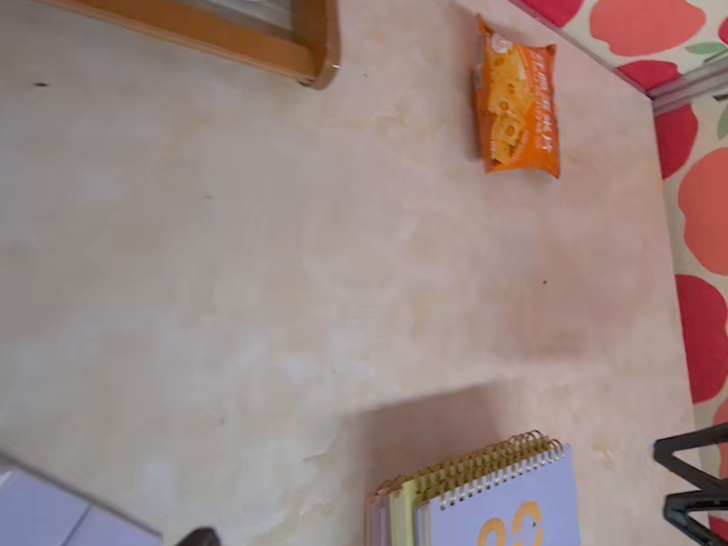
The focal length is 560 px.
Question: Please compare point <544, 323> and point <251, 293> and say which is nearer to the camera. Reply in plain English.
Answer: Of point <544, 323> and point <251, 293>, the one in front from the camera's view is point <251, 293>.

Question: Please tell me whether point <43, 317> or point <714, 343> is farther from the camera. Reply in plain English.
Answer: Given point <43, 317> and point <714, 343>, the farther one from the lens is point <714, 343>.

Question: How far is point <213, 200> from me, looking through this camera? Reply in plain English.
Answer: Looking through the camera, point <213, 200> is about 35.0 cm away.

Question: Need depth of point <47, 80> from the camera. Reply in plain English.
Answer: The depth of point <47, 80> is 30.9 cm.

